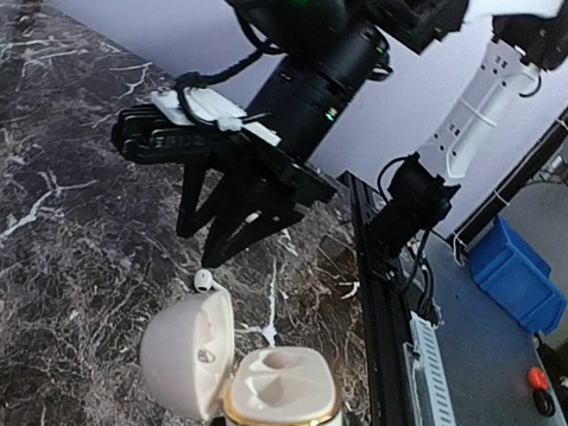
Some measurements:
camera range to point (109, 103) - 0.46 metres.
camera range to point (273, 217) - 0.28 metres.
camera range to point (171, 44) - 0.69 metres.
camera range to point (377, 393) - 0.36 metres.
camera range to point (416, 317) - 0.51 metres.
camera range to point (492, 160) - 0.74 metres.
